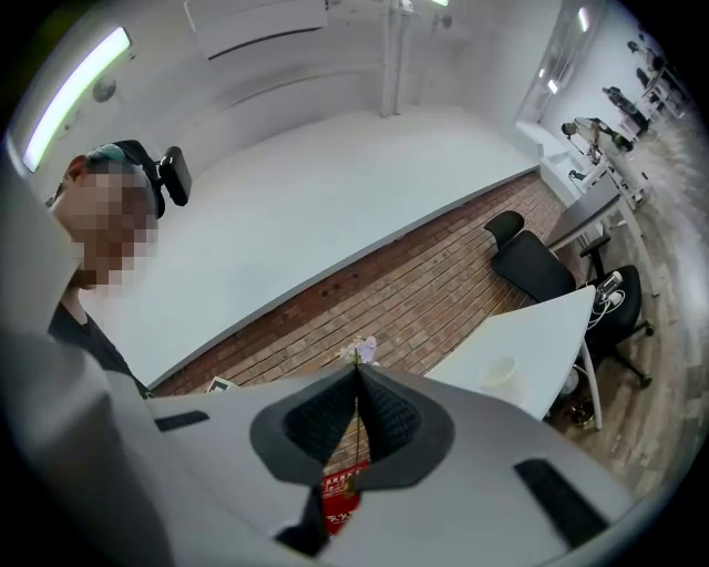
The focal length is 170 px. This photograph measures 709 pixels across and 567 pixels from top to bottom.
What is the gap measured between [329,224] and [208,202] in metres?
1.134

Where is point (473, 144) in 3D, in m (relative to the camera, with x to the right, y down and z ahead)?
(1.271, -1.494, 1.276)

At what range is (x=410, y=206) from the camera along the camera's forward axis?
934 mm

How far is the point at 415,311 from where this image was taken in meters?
0.871

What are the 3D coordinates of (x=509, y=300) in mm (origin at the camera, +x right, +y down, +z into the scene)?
(1003, 117, 871)

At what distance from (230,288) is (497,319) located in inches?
56.44

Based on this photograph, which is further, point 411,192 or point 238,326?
point 411,192

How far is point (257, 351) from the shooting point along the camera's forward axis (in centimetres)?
81.7

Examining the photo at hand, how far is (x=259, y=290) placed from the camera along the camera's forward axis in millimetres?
782

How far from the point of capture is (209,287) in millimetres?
794

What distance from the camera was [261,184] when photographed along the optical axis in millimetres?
1057

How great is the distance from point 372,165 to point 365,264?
763 mm

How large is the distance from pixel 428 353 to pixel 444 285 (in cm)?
40.4

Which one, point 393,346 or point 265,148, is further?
point 265,148

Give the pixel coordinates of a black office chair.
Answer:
(543,266)

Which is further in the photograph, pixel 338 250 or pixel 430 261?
pixel 430 261

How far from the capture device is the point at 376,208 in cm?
92.9

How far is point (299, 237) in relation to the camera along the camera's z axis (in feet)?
2.869
